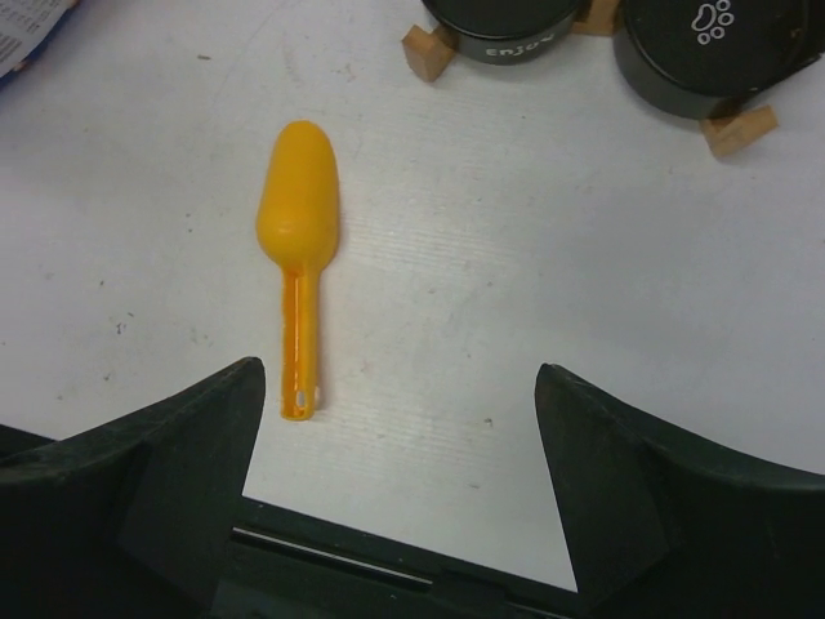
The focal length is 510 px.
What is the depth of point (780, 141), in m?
0.347
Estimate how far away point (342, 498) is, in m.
0.396
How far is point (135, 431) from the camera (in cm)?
8.8
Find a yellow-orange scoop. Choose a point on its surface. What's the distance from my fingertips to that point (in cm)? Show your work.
Where the fingertips would meet: pixel (399, 371), depth ~ 14.9 cm
Yellow-orange scoop: pixel (299, 200), depth ~ 36.6 cm
Forward = object depth - fingertip depth = 36.6 - 14.9 = 21.7 cm
Right of the fingertips ~ -7.7 cm
Down from the fingertips ~ -9.6 cm
Distance = sqrt(forward**2 + right**2 + down**2) = sqrt(21.7**2 + (-7.7)**2 + (-9.6)**2) = 24.9 cm
